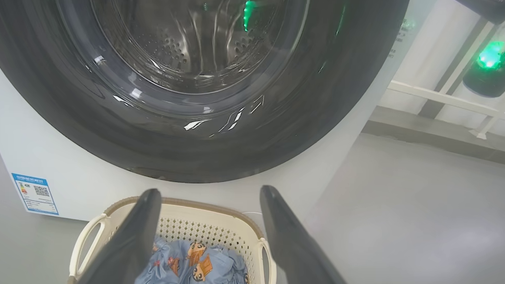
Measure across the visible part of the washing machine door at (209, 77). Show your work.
True size ≈ 46.2 cm
Opposite edges: (7, 77), (374, 77)
Size in pixels = 374 - 7 = 367 px
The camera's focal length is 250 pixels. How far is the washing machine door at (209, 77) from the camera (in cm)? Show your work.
Distance = focal length · true size / size in pixels = 250 · 46.2 / 367 = 31.5 cm
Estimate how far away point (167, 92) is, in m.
0.402
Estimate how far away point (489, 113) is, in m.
1.272
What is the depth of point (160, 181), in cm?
46.7
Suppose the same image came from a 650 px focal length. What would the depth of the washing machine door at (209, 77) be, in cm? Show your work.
Distance = focal length · true size / size in pixels = 650 · 46.2 / 367 = 81.8 cm
